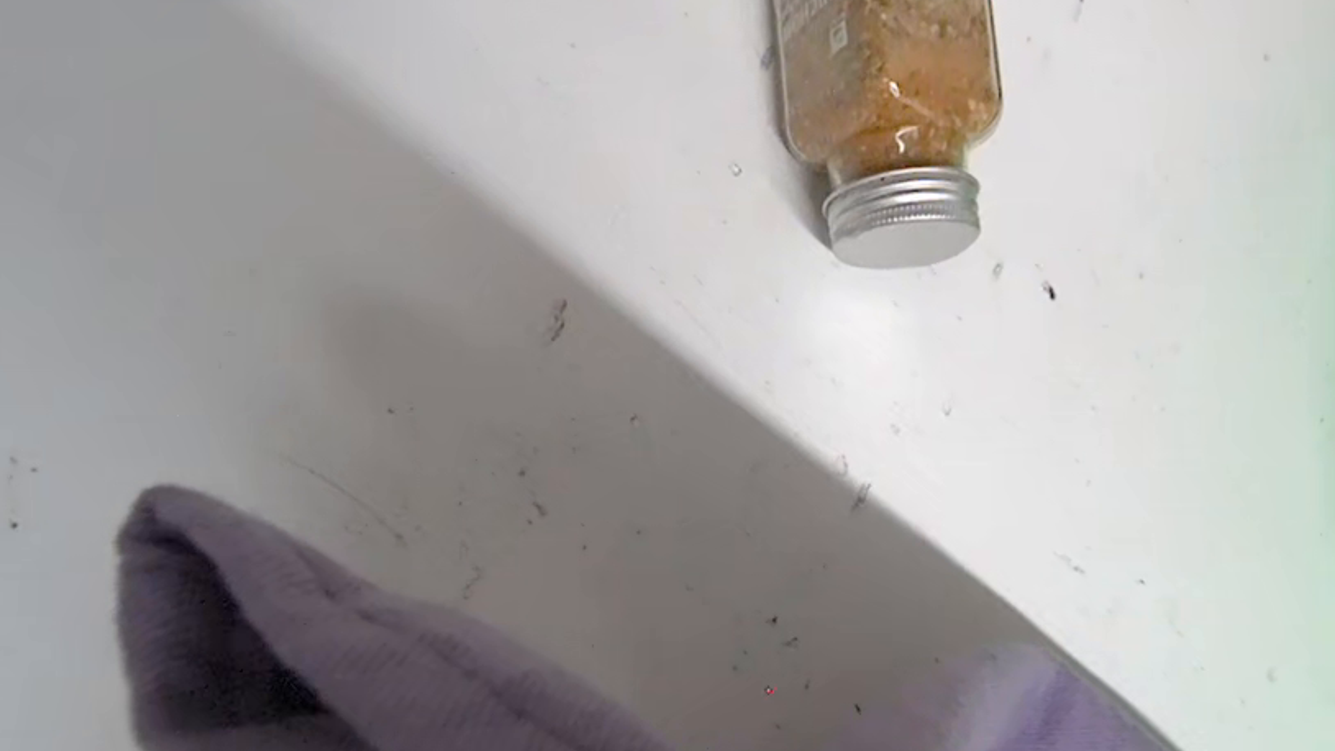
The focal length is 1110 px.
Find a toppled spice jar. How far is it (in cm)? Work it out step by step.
Pixel: (891, 89)
Edges: (777, 34), (991, 12)
Span in the image = sqrt((991 - 777)^2 + (34 - 12)^2) = 215 px
Actual span: about 5.9 cm
Depth = focal length * actual span / span in the image = 1110 * 5.9 / 215 = 30.5 cm
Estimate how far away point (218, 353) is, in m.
0.230
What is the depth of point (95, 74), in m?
0.227
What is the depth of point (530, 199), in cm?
27.4
